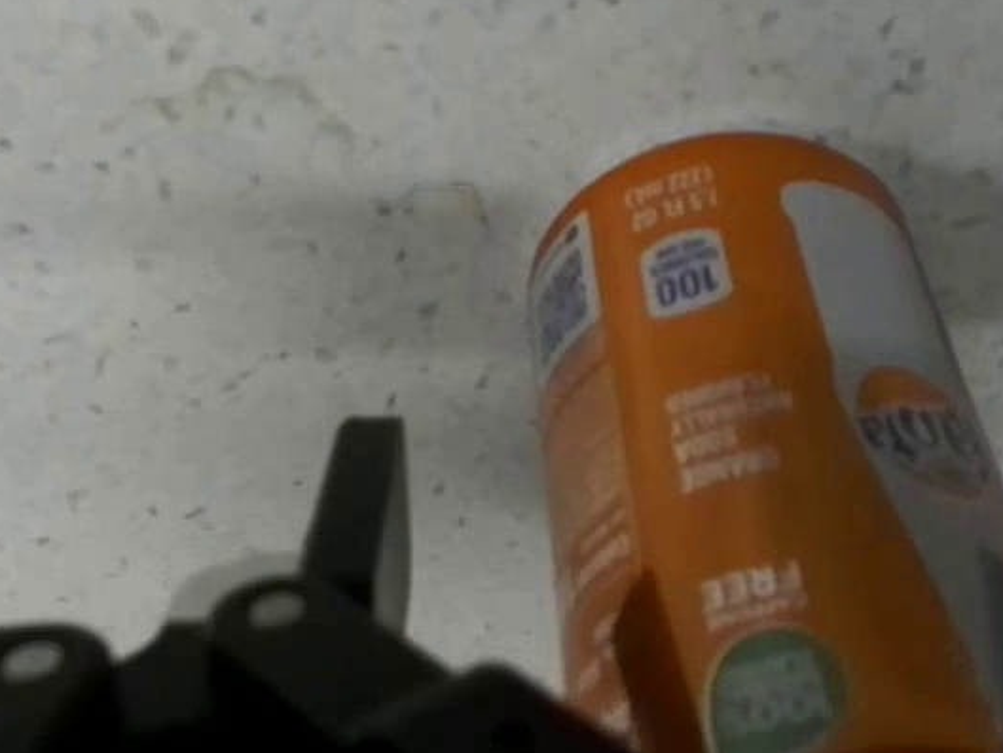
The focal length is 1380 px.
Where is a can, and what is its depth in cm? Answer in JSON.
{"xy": [812, 628], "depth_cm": 13.6}
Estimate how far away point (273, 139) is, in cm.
19.0
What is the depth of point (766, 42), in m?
0.183
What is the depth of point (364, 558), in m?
0.126
